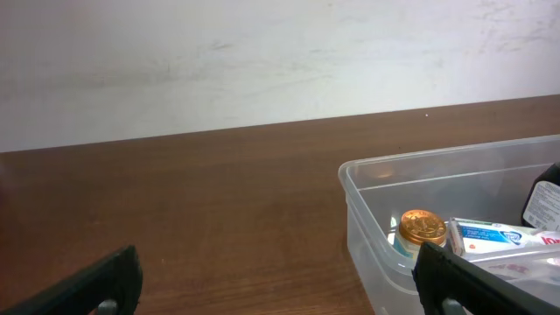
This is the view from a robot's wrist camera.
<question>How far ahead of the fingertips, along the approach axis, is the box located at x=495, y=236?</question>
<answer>The box located at x=495, y=236 is 13.5 cm ahead.</answer>
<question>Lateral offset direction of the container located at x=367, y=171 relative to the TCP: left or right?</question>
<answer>Hmm, right.</answer>
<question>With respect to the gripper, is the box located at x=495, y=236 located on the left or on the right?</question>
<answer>For the box located at x=495, y=236, it's right.</answer>
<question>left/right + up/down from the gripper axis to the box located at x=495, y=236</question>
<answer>To line the gripper up with the box located at x=495, y=236 in its own frame, it should move 20.2 cm right and 11.1 cm down.</answer>
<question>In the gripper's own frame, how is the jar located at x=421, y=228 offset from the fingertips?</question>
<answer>The fingertips will meet the jar located at x=421, y=228 after a gripper-frame move of 12.9 cm right, 10.0 cm down and 13.3 cm forward.</answer>
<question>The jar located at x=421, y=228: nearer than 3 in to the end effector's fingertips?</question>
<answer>No</answer>
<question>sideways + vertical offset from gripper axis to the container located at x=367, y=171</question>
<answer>The gripper should go 8.8 cm right and 6.6 cm down.</answer>
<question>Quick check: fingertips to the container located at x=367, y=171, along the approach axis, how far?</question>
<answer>Approx. 18.0 cm.</answer>
